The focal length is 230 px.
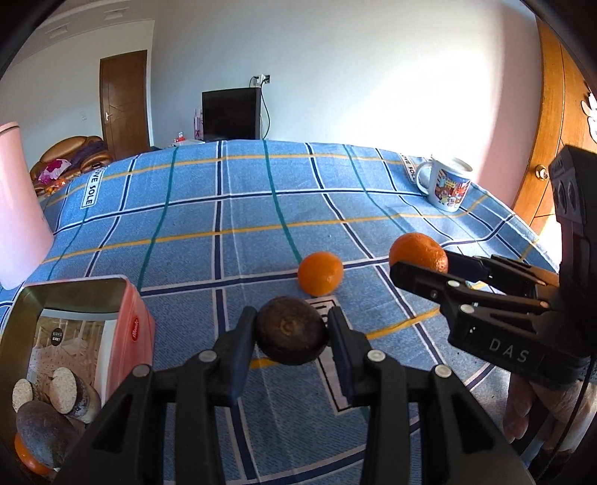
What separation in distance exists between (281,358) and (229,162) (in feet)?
1.030

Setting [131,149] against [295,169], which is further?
[131,149]

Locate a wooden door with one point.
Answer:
(552, 123)

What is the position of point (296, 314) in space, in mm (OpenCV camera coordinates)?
(2, 29, 109)

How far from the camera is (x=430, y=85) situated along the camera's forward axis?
28.44 inches

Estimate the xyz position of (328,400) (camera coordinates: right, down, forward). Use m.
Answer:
(0.023, 0.091, 0.121)

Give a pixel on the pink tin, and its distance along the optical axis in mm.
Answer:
(127, 324), 104 mm

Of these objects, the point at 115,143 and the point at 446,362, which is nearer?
the point at 446,362

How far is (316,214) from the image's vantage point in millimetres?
294

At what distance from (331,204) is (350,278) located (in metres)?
0.148

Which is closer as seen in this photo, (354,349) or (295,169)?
(354,349)

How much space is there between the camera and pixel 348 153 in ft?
1.290

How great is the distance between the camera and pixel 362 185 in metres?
0.369

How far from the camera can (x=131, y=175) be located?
0.285 metres

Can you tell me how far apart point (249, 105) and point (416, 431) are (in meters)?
1.702

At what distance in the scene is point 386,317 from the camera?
0.575 feet

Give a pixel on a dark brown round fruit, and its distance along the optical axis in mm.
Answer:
[291, 334], 103 mm

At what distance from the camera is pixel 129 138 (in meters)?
2.876

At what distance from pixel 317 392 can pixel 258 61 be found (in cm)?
193.5

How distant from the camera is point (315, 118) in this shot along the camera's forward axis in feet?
4.102
